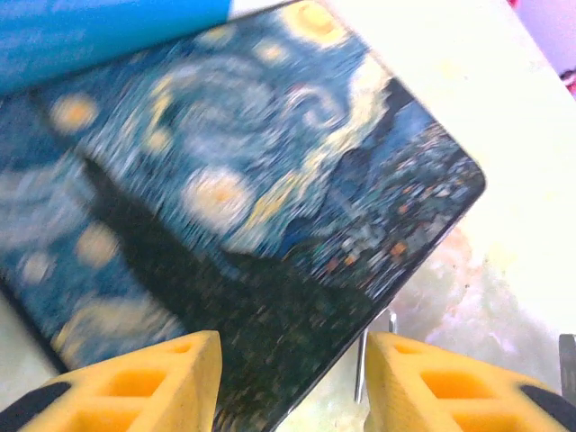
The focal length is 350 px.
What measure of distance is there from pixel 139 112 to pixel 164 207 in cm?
5.1

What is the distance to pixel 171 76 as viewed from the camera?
0.182 meters

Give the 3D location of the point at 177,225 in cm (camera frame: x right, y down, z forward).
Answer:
(-4.8, 0.4, 15.3)

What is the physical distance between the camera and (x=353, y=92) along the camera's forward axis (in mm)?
220

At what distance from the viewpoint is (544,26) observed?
0.548 meters

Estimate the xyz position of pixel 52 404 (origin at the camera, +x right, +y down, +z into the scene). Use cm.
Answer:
(-3.9, 3.1, 5.8)

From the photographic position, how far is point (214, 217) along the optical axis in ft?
0.525

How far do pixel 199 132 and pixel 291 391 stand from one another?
0.411ft

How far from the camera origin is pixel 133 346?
0.428ft

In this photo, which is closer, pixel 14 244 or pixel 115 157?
pixel 14 244

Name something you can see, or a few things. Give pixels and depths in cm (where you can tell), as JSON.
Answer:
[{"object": "starry lid", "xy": [225, 181], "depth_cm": 16.9}, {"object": "shackle", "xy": [360, 370]}]

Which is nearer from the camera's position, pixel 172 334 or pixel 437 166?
pixel 172 334

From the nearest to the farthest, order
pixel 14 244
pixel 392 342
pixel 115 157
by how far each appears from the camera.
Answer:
pixel 392 342 → pixel 14 244 → pixel 115 157

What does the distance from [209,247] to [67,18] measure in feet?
0.371

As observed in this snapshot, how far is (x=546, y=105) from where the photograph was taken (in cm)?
45.3

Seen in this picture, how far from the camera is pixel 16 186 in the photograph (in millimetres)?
139

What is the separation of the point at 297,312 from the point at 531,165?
37.4cm

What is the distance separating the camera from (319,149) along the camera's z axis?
0.194 meters
